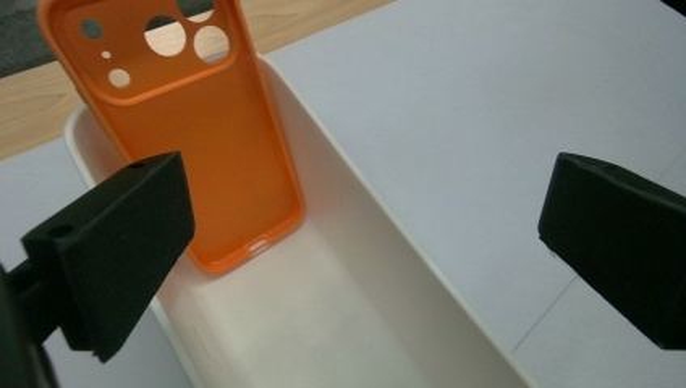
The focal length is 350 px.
Which lies at the greater depth: point [615, 18] or point [447, 134]? -> Point [615, 18]
distance camera point [280, 134] -> 0.198m
Camera-to-point [497, 136] range? -> 0.305m
I'd like to know the distance between point [94, 248] and point [615, 18]. -> 0.566m
Point [94, 248] — depth? -> 0.058m
depth check: point [146, 254] vs point [319, 154], which is farther -> Point [319, 154]
dist point [146, 254] to point [319, 154]? -> 0.113m
